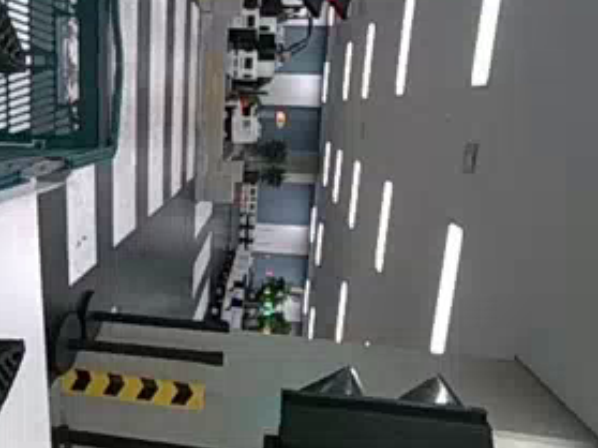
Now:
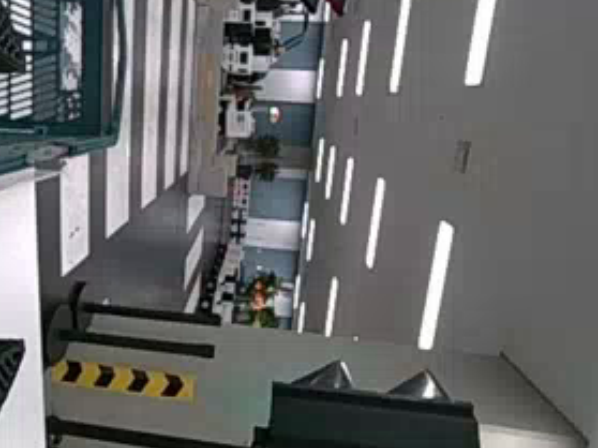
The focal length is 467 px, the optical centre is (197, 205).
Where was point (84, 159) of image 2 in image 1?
[90, 169]
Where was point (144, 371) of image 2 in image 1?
[153, 380]
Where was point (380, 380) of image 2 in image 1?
[391, 386]
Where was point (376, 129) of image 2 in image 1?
[382, 132]
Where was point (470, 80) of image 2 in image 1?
[476, 81]
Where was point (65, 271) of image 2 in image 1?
[73, 280]
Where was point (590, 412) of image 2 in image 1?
out of view
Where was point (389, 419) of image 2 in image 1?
[400, 425]
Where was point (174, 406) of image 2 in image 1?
[184, 414]
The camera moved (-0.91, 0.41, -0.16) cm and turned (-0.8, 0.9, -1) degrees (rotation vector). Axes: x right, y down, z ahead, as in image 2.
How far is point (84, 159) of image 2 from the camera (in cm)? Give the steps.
Same point in image 1: (90, 169)
Lens distortion: small
Without the rotation = (90, 169) rotated by (0.8, -0.9, 1) degrees = (83, 160)
Parallax in x = 83 − 84 = -1 px, too small to triangulate
Depth by eye ≈ 279.7 cm
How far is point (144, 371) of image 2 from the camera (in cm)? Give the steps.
Same point in image 1: (153, 380)
Lens distortion: small
Without the rotation = (153, 380) rotated by (0.8, -0.9, 1) degrees = (143, 372)
Parallax in x = 143 − 144 = -1 px, too small to triangulate
Depth by eye ≈ 251.9 cm
